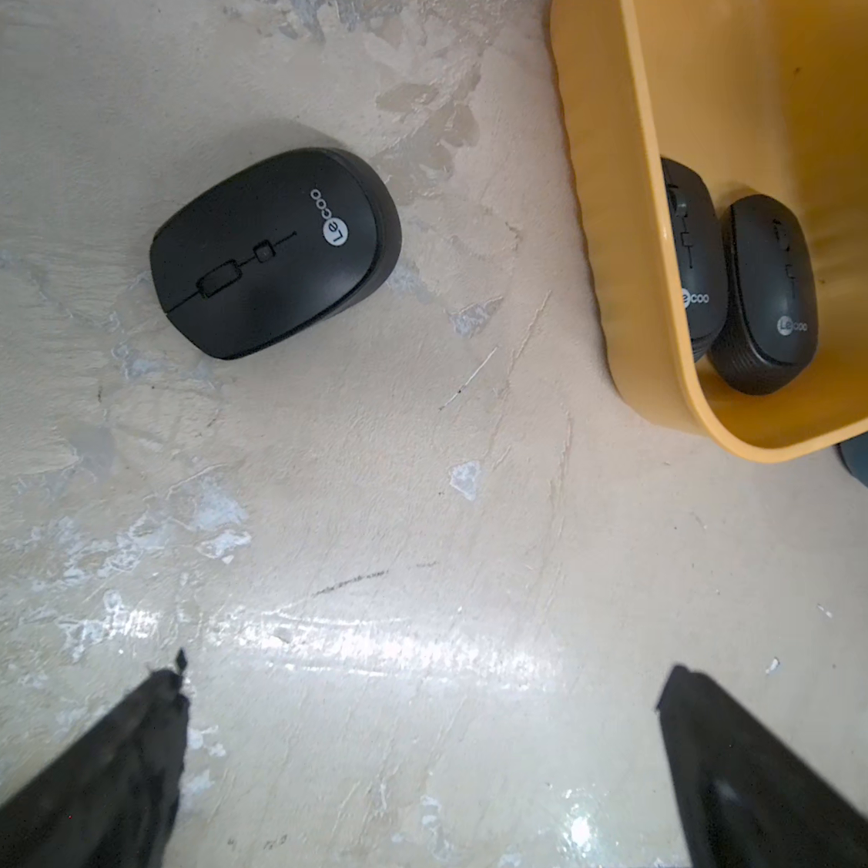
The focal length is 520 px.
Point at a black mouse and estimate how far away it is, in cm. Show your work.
Pixel: (688, 198)
Edges: (686, 167), (713, 339)
Apparent size = sqrt((713 - 686)**2 + (339 - 167)**2) = 174 px
Actual size ~ 8.0 cm
Depth = focal length * actual size / apparent size = 520 * 8.0 / 174 = 23.9 cm
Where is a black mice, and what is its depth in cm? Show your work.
Pixel: (283, 246)
Edges: (161, 305), (388, 193)
Apparent size = sqrt((388 - 161)**2 + (305 - 193)**2) = 253 px
Actual size ~ 9.4 cm
Depth = focal length * actual size / apparent size = 520 * 9.4 / 253 = 19.3 cm
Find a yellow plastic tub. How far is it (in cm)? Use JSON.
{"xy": [745, 66], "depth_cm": 27.9}
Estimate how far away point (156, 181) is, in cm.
20.0
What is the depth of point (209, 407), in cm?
20.7
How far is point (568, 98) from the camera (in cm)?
23.9
